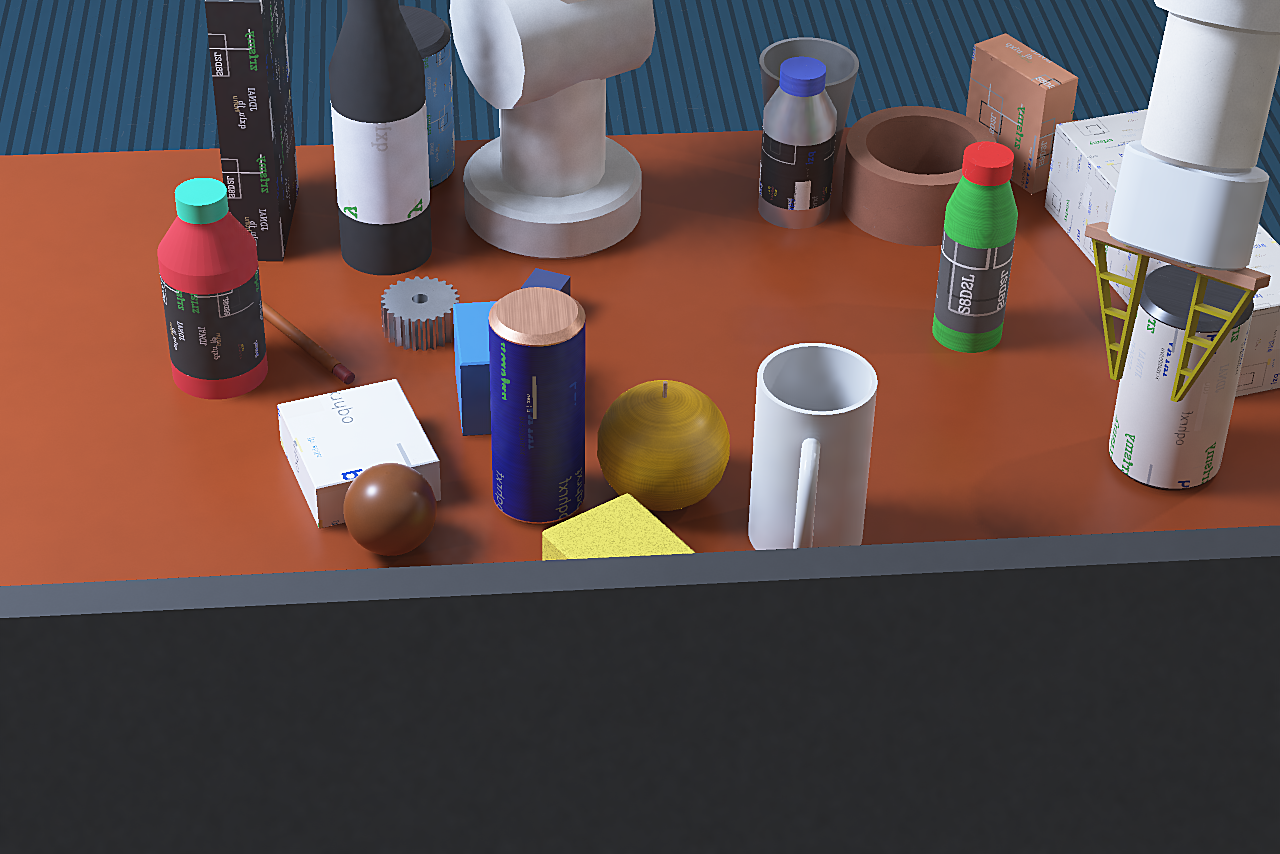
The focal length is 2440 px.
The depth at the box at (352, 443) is 4.6 feet.
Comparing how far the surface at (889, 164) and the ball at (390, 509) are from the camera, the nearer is the ball at (390, 509).
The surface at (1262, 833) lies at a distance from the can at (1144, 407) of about 1.0 feet.
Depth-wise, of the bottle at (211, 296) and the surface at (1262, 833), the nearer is the surface at (1262, 833).
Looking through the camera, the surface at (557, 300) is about 4.4 feet away.
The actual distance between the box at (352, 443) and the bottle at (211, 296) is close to 0.4 feet.
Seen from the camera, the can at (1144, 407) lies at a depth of 4.6 feet.
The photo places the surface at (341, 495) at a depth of 4.5 feet.
